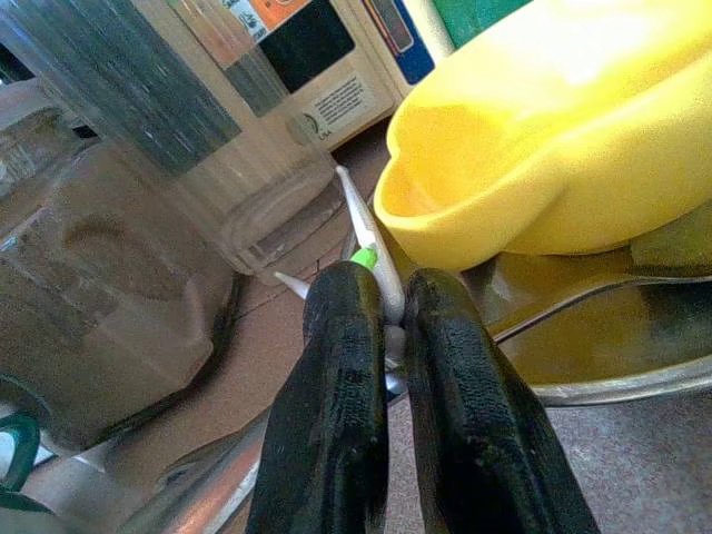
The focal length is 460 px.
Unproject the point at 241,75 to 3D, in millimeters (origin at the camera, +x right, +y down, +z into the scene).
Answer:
(-65, -105, 246)

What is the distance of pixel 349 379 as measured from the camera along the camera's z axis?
0.063m

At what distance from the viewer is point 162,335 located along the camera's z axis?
0.203 m

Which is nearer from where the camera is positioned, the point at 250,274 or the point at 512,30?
the point at 512,30

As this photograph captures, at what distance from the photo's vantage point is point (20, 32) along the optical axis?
188 millimetres

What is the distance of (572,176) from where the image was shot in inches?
3.85

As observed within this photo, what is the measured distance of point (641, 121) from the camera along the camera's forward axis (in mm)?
92

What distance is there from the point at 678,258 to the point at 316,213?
18.1cm

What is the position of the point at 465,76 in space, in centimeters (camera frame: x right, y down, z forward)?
(4.2, -7.6, 18.0)

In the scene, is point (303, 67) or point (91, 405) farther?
point (303, 67)

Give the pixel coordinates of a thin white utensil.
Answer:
(361, 223)

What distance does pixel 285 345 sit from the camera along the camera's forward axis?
21.6cm

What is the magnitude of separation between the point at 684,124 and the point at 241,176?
0.214m

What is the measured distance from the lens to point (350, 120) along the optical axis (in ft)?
0.914

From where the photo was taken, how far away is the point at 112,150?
214 millimetres

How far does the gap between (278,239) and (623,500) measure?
207mm

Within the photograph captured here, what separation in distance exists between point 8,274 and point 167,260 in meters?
0.063

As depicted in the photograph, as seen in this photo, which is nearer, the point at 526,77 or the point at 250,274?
the point at 526,77
